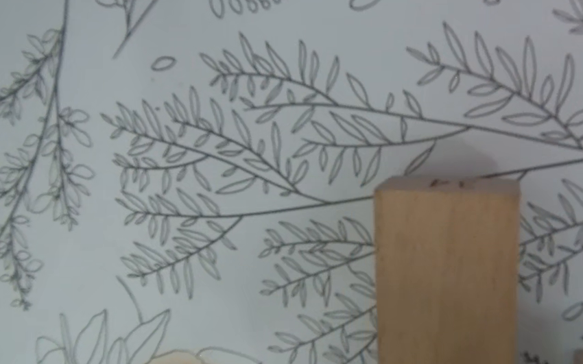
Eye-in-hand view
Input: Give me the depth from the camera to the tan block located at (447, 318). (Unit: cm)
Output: 7.6 centimetres
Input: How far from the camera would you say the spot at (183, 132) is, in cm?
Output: 11.7 centimetres
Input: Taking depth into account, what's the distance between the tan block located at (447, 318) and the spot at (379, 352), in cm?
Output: 1.4 centimetres
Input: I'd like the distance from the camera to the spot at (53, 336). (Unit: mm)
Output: 142 millimetres
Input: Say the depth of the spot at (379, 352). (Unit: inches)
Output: 3.2 inches
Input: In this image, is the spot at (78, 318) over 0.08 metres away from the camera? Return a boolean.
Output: true
